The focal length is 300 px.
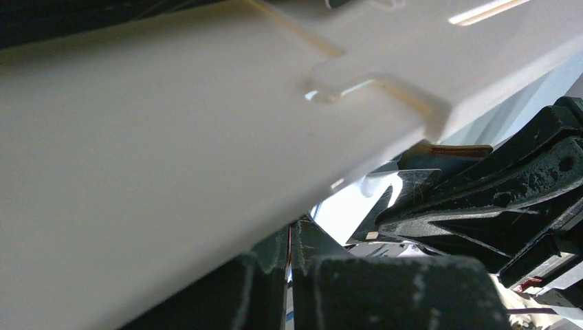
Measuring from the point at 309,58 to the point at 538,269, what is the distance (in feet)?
0.560

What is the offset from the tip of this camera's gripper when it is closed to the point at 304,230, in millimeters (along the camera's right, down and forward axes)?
(5, 3, -51)

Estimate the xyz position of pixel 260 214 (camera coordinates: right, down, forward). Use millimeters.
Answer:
(-8, 12, 70)

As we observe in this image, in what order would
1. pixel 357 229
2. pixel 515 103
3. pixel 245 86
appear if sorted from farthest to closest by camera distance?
pixel 515 103
pixel 357 229
pixel 245 86

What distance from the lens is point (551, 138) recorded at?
0.480ft

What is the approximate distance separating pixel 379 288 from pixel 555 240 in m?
0.178

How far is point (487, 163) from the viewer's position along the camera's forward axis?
17.5 centimetres

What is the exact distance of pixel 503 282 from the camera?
18.3 centimetres

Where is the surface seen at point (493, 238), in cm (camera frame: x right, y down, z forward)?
(12.2, 4.5, 17.9)

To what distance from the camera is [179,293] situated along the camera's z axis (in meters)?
0.032

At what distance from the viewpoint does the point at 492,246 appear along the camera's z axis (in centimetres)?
17.8

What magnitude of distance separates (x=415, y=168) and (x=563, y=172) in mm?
68

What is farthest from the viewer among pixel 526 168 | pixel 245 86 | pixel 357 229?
pixel 357 229

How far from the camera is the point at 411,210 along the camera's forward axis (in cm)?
19.5

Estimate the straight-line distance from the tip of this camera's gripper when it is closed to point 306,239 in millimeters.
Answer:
60

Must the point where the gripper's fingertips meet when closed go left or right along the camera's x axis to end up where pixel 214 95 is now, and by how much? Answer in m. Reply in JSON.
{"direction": "left", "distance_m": 0.022}

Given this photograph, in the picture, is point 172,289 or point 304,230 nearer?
point 172,289

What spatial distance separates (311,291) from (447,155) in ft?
0.572

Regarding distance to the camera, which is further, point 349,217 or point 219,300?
point 349,217

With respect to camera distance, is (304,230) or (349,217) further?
(349,217)

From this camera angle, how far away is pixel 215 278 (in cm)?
3.4

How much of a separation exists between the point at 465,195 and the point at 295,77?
13.5 cm

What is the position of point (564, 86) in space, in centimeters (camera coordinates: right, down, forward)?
(38.3, -11.2, 41.5)

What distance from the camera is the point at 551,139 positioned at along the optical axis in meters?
0.146

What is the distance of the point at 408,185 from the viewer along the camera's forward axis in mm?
191

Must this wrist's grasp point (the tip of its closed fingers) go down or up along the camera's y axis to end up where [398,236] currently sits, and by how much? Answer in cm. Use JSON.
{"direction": "down", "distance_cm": 3.1}

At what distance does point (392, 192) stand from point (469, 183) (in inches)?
1.77
